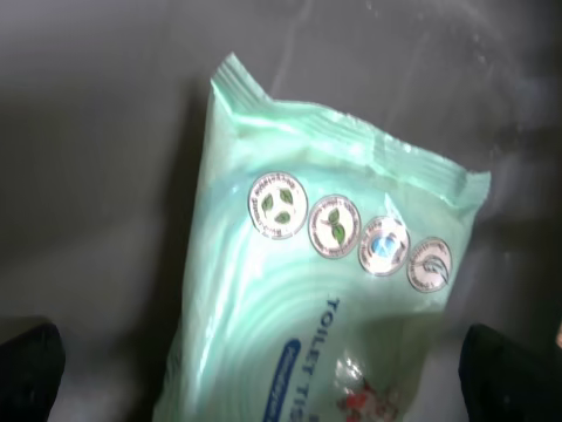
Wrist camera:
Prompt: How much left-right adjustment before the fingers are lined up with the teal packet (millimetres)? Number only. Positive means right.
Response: 20

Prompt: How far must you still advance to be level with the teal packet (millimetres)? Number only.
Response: 10

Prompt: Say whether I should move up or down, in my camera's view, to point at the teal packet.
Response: up

